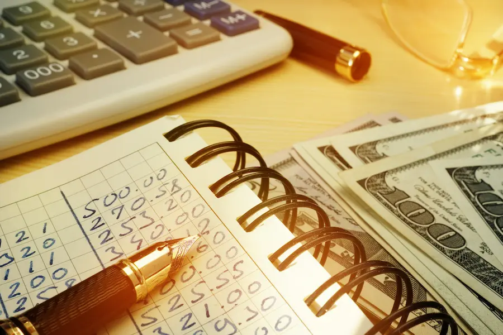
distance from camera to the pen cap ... 23.2 cm
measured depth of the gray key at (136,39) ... 21.0 cm
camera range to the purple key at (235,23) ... 22.6 cm
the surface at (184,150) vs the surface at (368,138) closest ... The surface at (184,150)
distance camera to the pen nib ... 14.8 cm
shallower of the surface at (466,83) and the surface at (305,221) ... The surface at (305,221)
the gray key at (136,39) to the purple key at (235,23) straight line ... 3.5 cm
